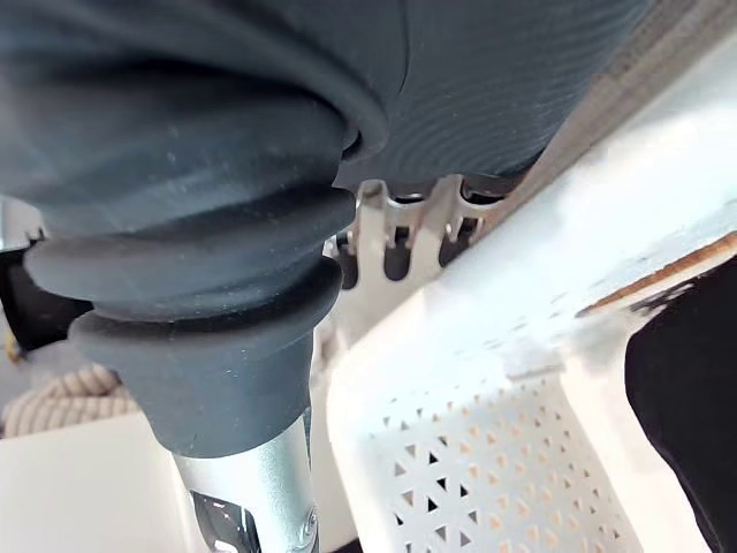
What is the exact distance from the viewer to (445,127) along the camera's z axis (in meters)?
0.07

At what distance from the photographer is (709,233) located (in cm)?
9.8

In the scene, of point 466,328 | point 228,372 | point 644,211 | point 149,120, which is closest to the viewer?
point 149,120

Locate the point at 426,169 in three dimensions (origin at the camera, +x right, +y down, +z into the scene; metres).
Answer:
(0.018, -0.032, 0.092)

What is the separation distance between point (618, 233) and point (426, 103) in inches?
2.53

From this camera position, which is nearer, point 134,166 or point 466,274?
point 134,166

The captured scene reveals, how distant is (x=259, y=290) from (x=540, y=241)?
0.252 feet

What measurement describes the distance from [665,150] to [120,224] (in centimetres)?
10.5

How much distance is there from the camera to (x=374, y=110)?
0.192 feet

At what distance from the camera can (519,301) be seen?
11.4cm

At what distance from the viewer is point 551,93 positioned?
7.0cm

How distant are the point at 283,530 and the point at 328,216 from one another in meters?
0.09

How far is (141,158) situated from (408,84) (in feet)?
0.15

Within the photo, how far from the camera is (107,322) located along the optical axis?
0.06m

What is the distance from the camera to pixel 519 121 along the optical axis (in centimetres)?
7.6

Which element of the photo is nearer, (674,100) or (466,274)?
(674,100)

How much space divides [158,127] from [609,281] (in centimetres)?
13.3

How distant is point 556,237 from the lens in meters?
0.09

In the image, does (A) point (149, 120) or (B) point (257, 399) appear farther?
(B) point (257, 399)

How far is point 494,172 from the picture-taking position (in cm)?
9.6

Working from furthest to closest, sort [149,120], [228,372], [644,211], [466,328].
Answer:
[466,328] → [644,211] → [228,372] → [149,120]

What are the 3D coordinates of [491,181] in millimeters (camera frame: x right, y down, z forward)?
(43, -36, 115)

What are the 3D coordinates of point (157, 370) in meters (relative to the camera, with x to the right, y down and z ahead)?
(-0.037, 0.014, 0.062)
